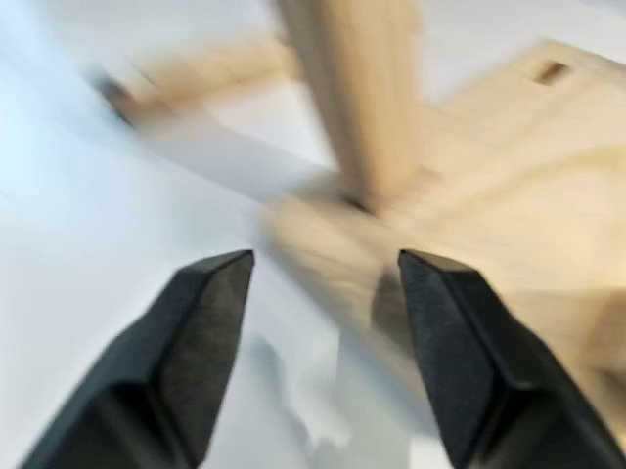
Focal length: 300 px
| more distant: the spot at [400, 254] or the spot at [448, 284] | The spot at [400, 254] |
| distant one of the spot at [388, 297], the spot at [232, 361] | The spot at [388, 297] |
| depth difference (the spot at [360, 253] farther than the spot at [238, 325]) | 2.6 centimetres |
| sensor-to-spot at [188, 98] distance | 21.3 centimetres |
